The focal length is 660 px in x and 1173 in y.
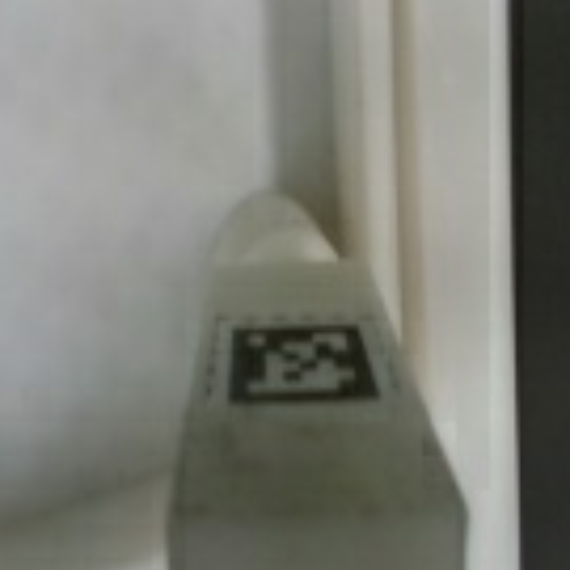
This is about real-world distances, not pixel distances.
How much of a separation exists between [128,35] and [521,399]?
0.119m

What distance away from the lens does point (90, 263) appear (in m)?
0.157

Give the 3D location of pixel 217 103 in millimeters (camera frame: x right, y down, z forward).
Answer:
(-16, -24, 159)

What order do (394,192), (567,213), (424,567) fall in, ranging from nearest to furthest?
1. (424,567)
2. (394,192)
3. (567,213)

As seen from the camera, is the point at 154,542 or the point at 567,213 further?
the point at 567,213

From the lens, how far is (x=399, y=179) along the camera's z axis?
5.62 inches

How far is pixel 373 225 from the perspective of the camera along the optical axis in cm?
14.3

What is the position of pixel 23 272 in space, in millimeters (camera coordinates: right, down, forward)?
(-61, -2, 155)

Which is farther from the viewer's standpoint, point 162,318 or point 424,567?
point 162,318

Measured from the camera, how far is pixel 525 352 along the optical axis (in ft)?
0.612

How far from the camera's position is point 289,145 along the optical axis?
0.535ft

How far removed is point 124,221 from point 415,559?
106 mm

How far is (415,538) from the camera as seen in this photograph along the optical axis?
2.66 inches

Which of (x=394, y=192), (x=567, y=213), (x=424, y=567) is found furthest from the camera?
(x=567, y=213)

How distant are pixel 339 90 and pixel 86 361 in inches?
2.79

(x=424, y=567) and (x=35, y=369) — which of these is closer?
(x=424, y=567)

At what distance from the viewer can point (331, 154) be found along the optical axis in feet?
0.543

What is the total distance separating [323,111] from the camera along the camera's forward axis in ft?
0.537

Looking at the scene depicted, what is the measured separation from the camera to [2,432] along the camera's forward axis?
0.518ft

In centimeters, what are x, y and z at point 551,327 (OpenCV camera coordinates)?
(7.3, 0.7, 18.7)

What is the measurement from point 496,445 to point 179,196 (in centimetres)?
8.2

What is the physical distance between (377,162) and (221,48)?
0.136ft

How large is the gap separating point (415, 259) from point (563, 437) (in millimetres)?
74
